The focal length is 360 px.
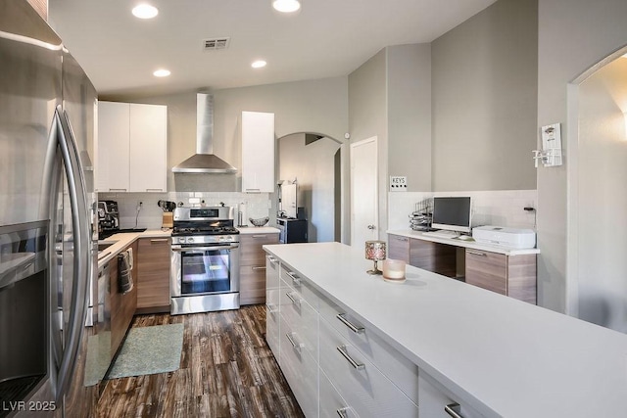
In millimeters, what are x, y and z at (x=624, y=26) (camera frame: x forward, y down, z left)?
(2301, -1178, -2011)

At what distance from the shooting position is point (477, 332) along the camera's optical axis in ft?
3.55

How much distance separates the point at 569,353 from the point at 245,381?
217cm

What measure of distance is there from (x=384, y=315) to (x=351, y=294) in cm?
29

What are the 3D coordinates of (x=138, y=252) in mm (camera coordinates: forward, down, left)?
(3947, 478, 1940)

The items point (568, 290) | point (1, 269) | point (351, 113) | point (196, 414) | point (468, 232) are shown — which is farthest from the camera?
point (351, 113)

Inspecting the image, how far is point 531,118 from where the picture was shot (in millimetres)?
3332

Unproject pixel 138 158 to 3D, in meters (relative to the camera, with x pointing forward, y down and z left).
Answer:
(4.26, -0.61, 2.09)

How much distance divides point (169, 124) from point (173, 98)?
367 mm

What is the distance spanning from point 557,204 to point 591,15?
136 centimetres

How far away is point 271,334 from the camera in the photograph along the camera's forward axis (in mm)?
2912

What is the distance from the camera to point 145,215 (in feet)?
15.4

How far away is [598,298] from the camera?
9.55ft

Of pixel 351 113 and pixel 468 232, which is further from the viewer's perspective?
pixel 351 113

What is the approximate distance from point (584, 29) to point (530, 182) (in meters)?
1.30

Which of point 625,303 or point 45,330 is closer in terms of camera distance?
point 45,330

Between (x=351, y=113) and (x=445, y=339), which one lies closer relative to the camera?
(x=445, y=339)

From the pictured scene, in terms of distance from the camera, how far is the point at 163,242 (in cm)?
404

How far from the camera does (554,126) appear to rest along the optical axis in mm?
2824

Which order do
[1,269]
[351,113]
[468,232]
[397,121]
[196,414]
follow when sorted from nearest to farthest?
1. [1,269]
2. [196,414]
3. [468,232]
4. [397,121]
5. [351,113]

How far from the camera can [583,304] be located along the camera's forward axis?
2.84 meters

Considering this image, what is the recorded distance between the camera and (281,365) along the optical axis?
8.47 feet

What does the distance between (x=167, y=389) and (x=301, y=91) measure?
419 cm
